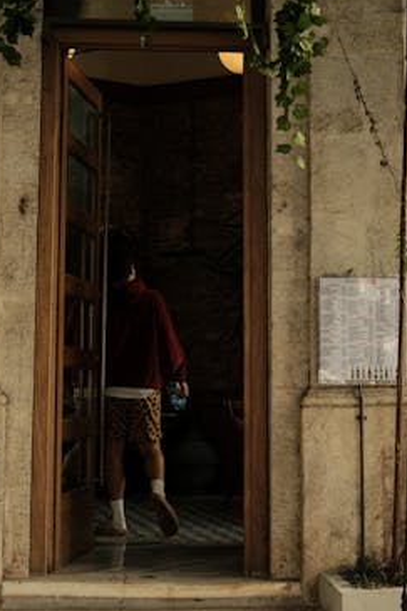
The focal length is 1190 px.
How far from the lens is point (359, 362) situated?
22.5 ft

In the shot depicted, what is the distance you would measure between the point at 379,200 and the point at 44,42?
220cm

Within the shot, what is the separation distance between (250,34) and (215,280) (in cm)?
517

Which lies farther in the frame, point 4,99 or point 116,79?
point 116,79

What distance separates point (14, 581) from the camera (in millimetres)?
6729

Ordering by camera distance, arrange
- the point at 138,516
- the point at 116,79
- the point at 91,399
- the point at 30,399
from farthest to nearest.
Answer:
the point at 116,79
the point at 138,516
the point at 91,399
the point at 30,399

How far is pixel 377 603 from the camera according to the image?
20.9 ft

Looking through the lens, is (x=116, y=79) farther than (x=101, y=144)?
Yes

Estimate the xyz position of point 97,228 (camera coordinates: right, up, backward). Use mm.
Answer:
(-739, 540, -8305)

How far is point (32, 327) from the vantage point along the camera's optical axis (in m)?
6.82

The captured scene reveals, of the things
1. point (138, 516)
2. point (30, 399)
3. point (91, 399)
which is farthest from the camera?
point (138, 516)

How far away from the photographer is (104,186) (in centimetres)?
891

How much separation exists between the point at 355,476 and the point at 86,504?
1.90 metres

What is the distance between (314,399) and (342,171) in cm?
132

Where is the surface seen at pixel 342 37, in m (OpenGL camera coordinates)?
(0.82, 1.58, -6.96)

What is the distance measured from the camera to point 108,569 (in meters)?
7.18

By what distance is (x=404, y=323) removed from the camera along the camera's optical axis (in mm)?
6900

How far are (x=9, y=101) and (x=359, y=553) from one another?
325 cm

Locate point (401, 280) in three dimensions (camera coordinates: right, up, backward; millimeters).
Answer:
(1129, 147, -6871)

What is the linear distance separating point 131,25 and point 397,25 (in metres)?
1.58

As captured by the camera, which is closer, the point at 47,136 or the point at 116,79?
the point at 47,136

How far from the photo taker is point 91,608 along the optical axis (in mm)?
6611

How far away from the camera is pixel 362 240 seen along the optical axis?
6906 mm
